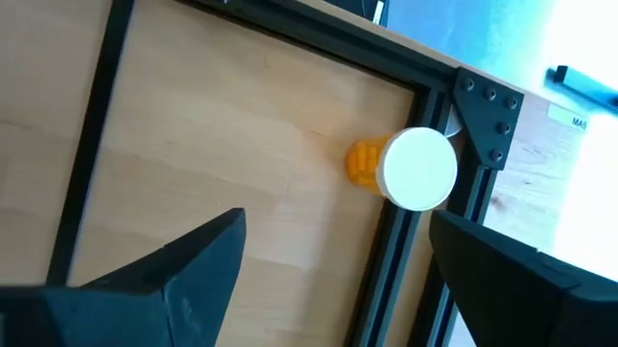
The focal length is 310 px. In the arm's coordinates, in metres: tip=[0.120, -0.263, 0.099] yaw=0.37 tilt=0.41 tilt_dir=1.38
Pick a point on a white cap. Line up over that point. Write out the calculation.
White cap: pixel (417, 165)
Spot straight below the gripper: (285, 196)
Offset right in the picture ≈ 0.060 m
Offset up in the picture ≈ 0.021 m
Picture right, in the arm's axes = (cos(yaw), sin(yaw)) = (cos(0.37), sin(0.37)) = (0.932, 0.362)
Picture up, in the arm's axes = (-sin(yaw), cos(yaw)) = (-0.362, 0.932)
Move = offset right × picture right + offset up × picture up = 0.060 × (0.932, 0.362) + 0.021 × (-0.362, 0.932) = (0.048, 0.041) m
New position = tip + move = (0.120, -0.263) + (0.048, 0.041) = (0.168, -0.222) m
Distance to move = √(0.048² + 0.041²) = 0.063 m
Lined up before moving (within 0.02 m)? 0.063 ≥ 0.02, so no
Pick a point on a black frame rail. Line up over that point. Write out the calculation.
Black frame rail: pixel (451, 88)
Spot straight below the gripper: (285, 196)
Offset right in the picture ≈ 0.114 m
Offset up in the picture ≈ 0.076 m
Picture right, in the arm's axes = (cos(yaw), sin(yaw)) = (cos(0.37), sin(0.37)) = (0.932, 0.362)
Picture up, in the arm's axes = (-sin(yaw), cos(yaw)) = (-0.362, 0.932)
Move = offset right × picture right + offset up × picture up = 0.114 × (0.932, 0.362) + 0.076 × (-0.362, 0.932) = (0.079, 0.112) m
New position = tip + move = (0.120, -0.263) + (0.079, 0.112) = (0.199, -0.151) m
Distance to move = √(0.079² + 0.112²) = 0.137 m
Lined up before moving (within 0.02 m)? 0.137 ≥ 0.02, so no
